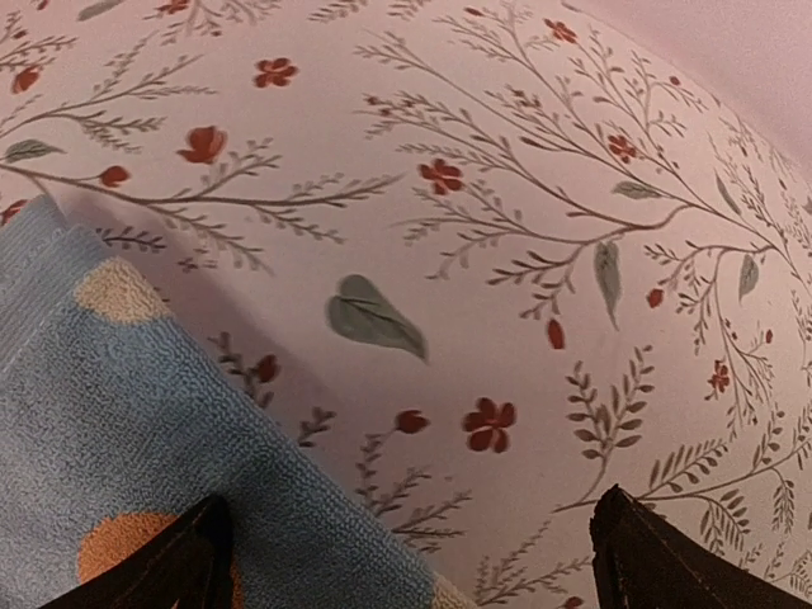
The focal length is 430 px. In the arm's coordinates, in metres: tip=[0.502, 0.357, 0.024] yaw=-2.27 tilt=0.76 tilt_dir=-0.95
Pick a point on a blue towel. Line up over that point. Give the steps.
Blue towel: at (124, 428)
Where the gripper would land: (400, 511)
Offset right in the image ≈ -0.073 m
Offset up in the image ≈ 0.020 m
Image right, in the arm's axes = (cos(yaw), sin(yaw)) = (cos(-2.27), sin(-2.27)) = (-0.644, -0.765)
Image up, in the arm's axes = (-sin(yaw), cos(yaw)) = (0.765, -0.644)
Move = offset right × image right + offset up × image up = -0.073 × (-0.644, -0.765) + 0.020 × (0.765, -0.644) = (0.062, 0.043) m
Goal = tip + move = (0.502, 0.357) + (0.062, 0.043) = (0.564, 0.400) m
Length of the move = √(0.062² + 0.043²) = 0.075 m
Already lined up (within 0.02 m)? 0.075 ≥ 0.02, so no
